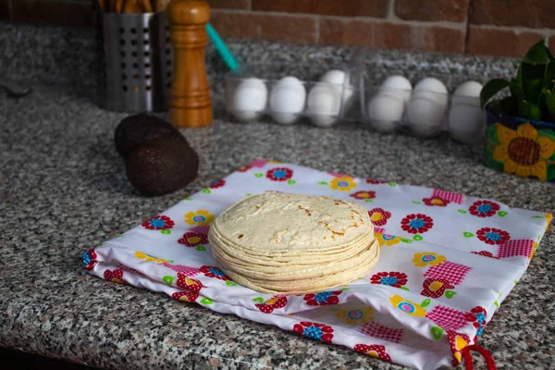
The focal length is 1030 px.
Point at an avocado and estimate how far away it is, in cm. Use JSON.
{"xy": [162, 166], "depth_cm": 101.8}
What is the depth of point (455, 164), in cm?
112.0
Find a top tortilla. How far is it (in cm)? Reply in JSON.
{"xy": [292, 224], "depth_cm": 87.2}
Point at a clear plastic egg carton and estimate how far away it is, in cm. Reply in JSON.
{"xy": [362, 97], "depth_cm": 122.1}
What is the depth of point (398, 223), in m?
0.953
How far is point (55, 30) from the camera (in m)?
1.399
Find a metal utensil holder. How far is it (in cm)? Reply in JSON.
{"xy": [136, 62], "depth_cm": 126.6}
